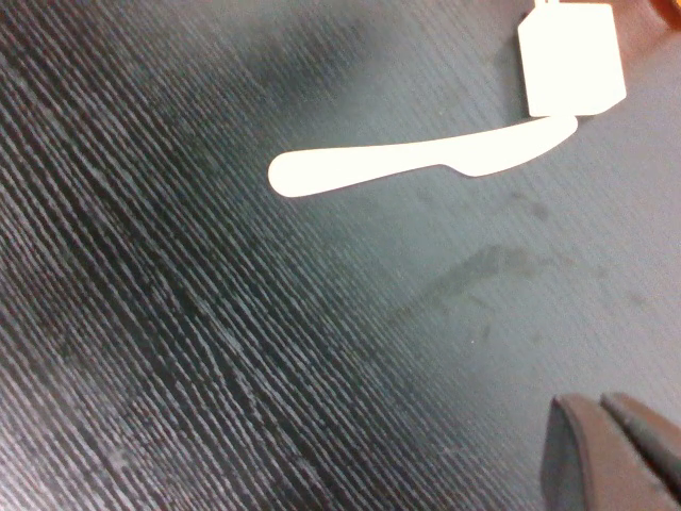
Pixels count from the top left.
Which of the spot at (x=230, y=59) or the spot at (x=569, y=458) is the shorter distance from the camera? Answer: the spot at (x=569, y=458)
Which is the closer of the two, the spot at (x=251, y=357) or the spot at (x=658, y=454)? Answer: the spot at (x=658, y=454)
